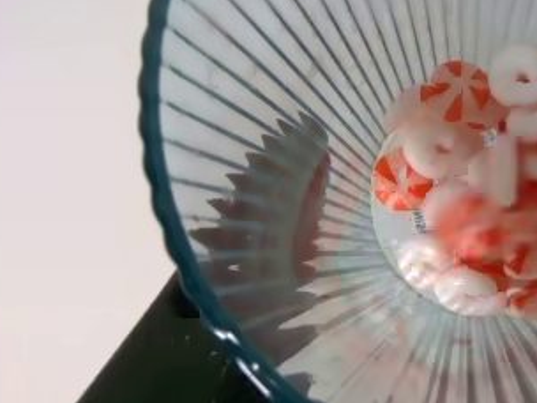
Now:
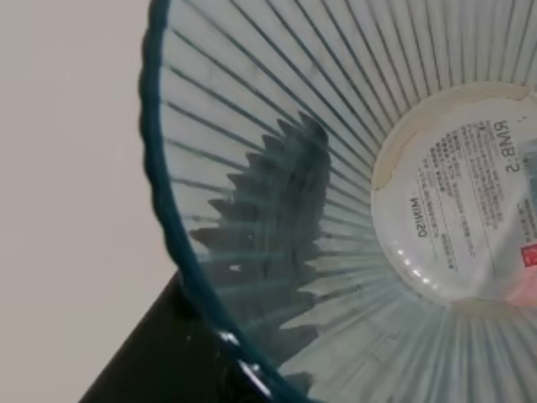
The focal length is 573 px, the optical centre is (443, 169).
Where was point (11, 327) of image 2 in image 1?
out of view
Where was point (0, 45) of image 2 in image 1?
out of view
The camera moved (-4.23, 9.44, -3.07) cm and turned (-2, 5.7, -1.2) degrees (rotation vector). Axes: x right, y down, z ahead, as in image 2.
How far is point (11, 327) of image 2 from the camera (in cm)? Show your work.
In image 1: out of view, so can't triangulate
Depth by eye ~ 37.7 cm
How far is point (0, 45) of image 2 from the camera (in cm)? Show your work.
In image 1: out of view, so can't triangulate
Depth by eye ~ 36.4 cm
